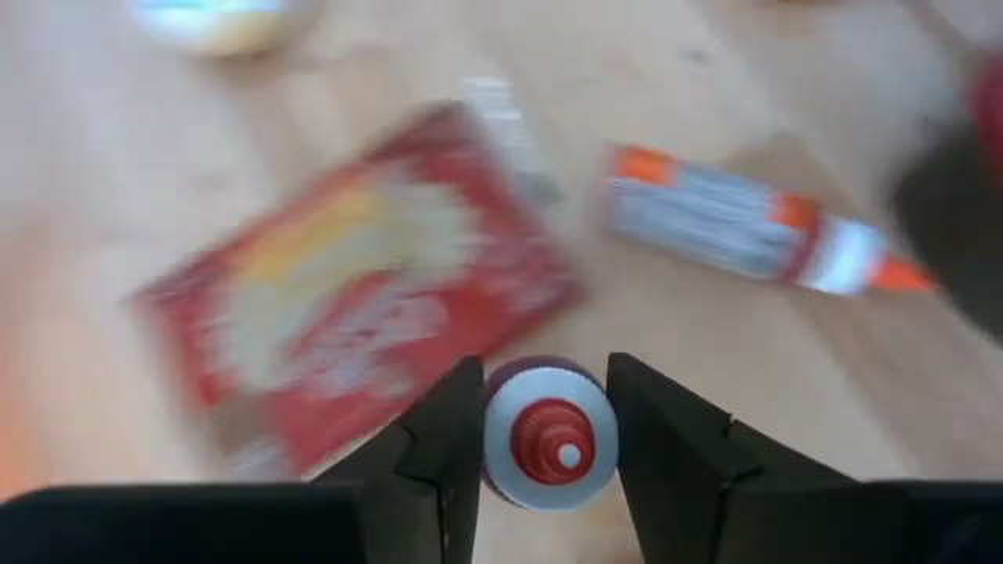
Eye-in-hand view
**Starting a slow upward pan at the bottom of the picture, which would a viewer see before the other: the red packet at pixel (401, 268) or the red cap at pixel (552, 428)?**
The red cap.

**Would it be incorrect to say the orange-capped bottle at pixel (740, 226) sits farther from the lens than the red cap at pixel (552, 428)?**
No.

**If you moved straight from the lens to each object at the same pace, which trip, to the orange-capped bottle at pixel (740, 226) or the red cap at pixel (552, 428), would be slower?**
The orange-capped bottle.

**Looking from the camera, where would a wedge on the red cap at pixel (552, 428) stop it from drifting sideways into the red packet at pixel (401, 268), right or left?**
Left.

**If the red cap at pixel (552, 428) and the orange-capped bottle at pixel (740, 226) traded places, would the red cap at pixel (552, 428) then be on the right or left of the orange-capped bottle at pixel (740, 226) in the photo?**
Right.

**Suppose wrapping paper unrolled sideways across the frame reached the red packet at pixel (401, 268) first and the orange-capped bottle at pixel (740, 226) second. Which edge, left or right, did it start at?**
Left.

